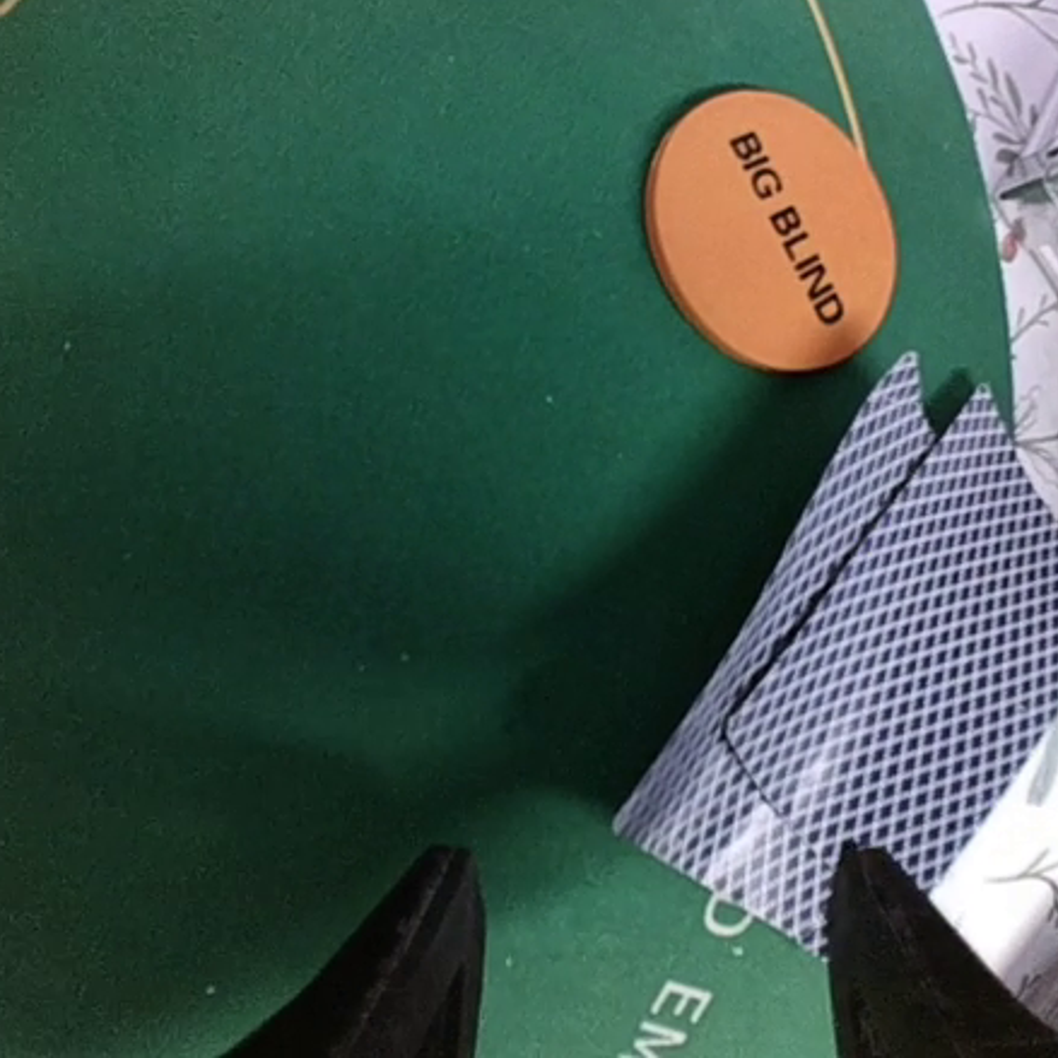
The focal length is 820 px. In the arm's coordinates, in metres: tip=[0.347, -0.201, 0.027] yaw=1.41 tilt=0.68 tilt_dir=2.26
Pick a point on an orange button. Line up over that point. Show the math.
Orange button: pixel (770, 227)
Going straight down, the gripper lands at: (585, 827)
Offset right in the picture: about 0.032 m
Offset up in the picture: about 0.092 m
Picture right, in the arm's axes = (cos(yaw), sin(yaw)) = (cos(1.41), sin(1.41)) = (0.160, 0.987)
Picture up, in the arm's axes = (-sin(yaw), cos(yaw)) = (-0.987, 0.160)
Move = offset right * picture right + offset up * picture up = 0.032 * (0.160, 0.987) + 0.092 * (-0.987, 0.160) = (-0.086, 0.046) m
Target = tip + move = (0.347, -0.201) + (-0.086, 0.046) = (0.261, -0.155) m
Length of the move = sqrt((-0.086)^2 + 0.046^2) = 0.098 m
Lined up already (within 0.02 m)? 0.098 >= 0.02, so no
